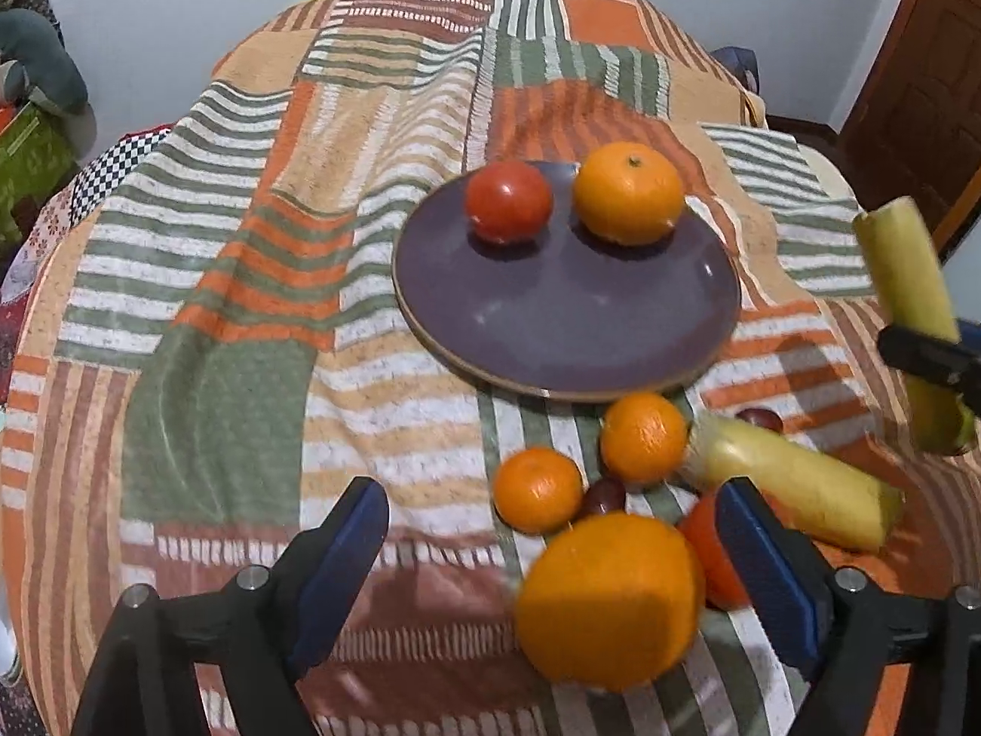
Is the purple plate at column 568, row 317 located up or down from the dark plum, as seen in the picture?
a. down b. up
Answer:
b.
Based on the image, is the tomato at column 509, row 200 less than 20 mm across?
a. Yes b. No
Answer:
b.
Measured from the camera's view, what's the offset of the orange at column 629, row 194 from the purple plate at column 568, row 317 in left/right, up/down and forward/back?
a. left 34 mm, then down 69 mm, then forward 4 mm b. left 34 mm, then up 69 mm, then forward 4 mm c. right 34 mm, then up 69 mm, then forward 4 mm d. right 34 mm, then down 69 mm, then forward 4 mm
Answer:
c.
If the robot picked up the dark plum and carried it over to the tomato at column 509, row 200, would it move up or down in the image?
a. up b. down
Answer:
a.
